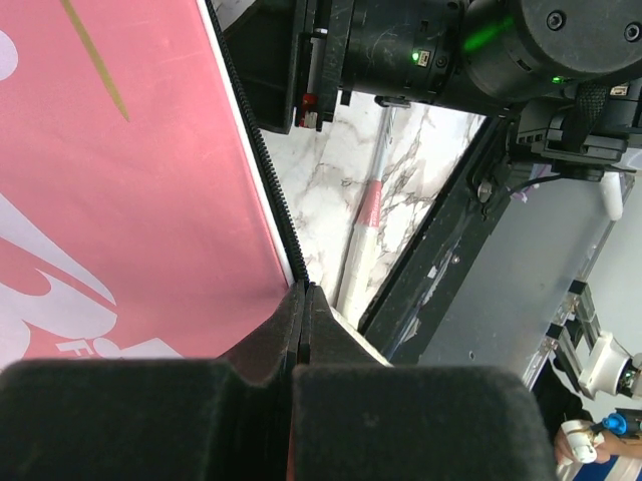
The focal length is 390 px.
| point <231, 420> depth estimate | 4 cm |
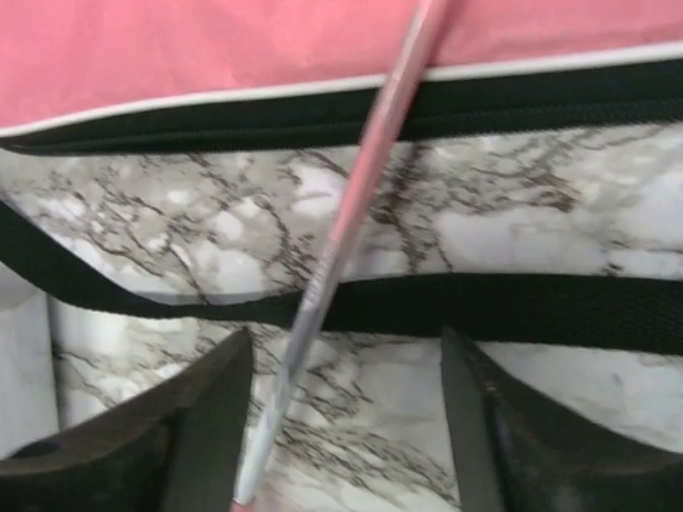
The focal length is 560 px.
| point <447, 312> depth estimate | 15 cm |
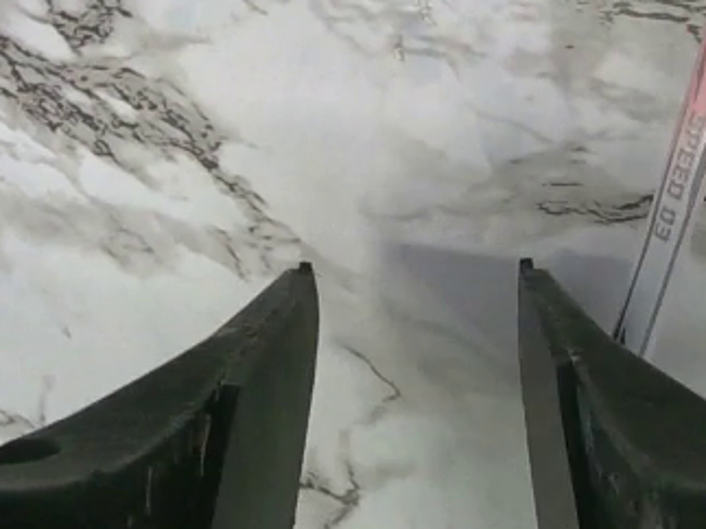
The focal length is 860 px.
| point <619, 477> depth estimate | 6 cm |
